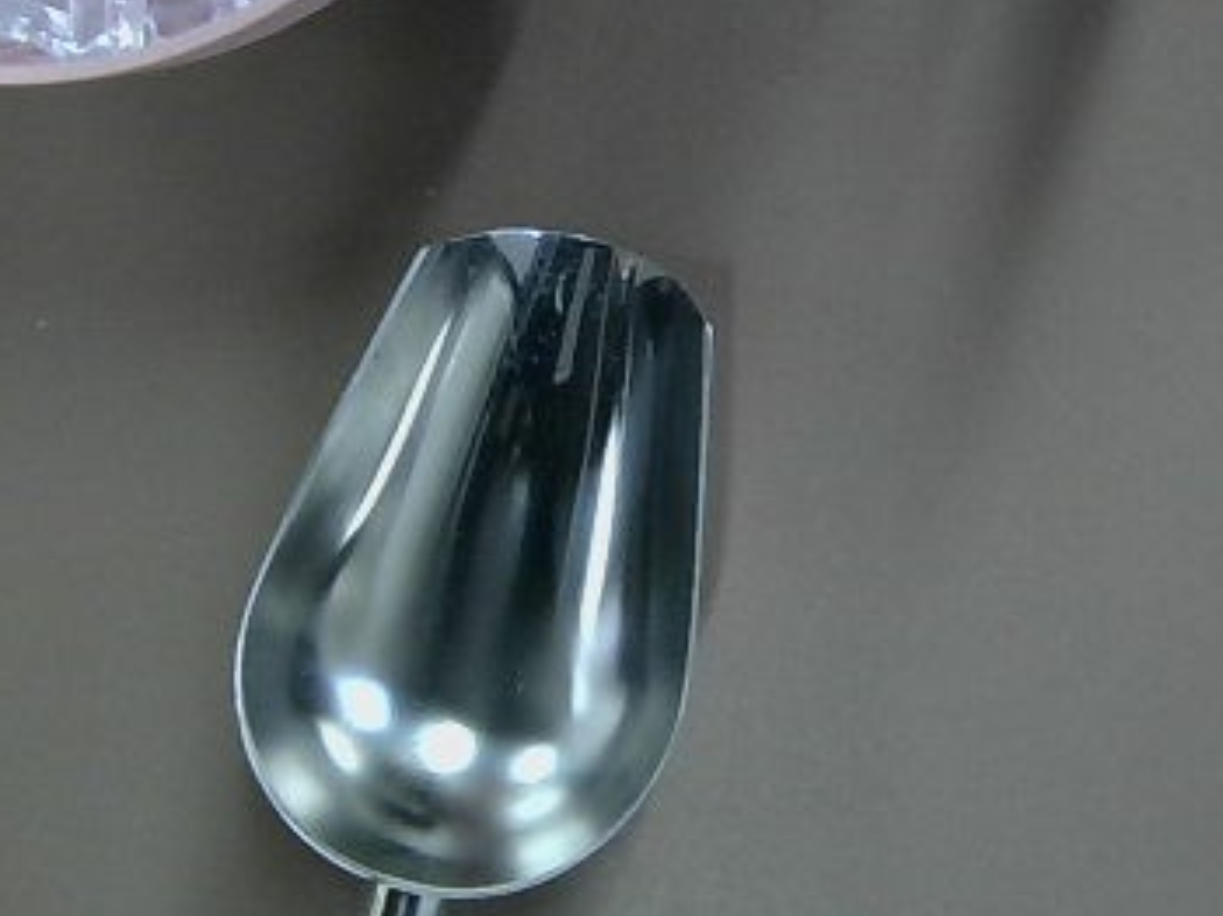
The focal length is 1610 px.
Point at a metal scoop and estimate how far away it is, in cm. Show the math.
Position in the image: (466, 624)
Edge pixels: (238, 689), (666, 753)
Apparent size = sqrt((666 - 238)**2 + (753 - 689)**2) = 433 px
Physical size ~ 9.5 cm
Distance from the camera = focal length * physical size / apparent size = 1610 * 9.5 / 433 = 35.3 cm
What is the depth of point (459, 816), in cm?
36.2
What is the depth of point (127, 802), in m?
0.396
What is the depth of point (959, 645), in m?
0.387
